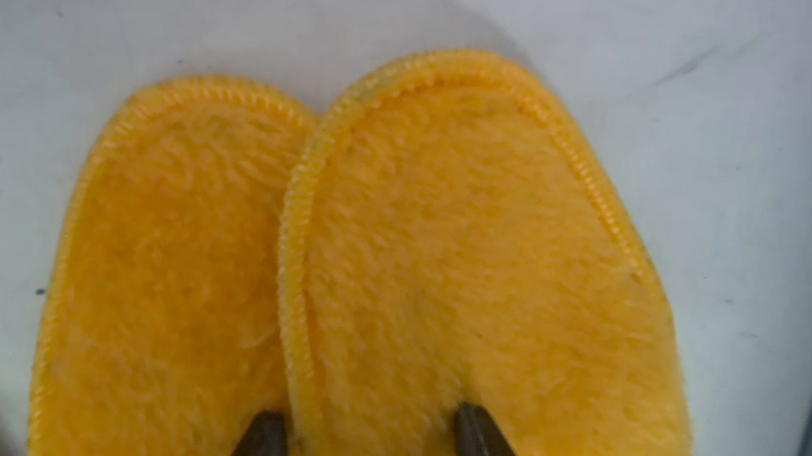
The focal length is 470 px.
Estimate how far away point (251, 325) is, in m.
0.088
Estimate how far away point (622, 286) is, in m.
0.094
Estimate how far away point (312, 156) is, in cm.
8.3
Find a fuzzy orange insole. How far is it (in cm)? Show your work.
Location: (468, 275)
Edge pixels: (286, 356), (664, 297)
Size in the image = sqrt((664 - 286)^2 + (356 - 297)^2) = 383 px
True size: about 7.7 cm
Depth = focal length * true size / size in the image = 470 * 7.7 / 383 = 9.4 cm
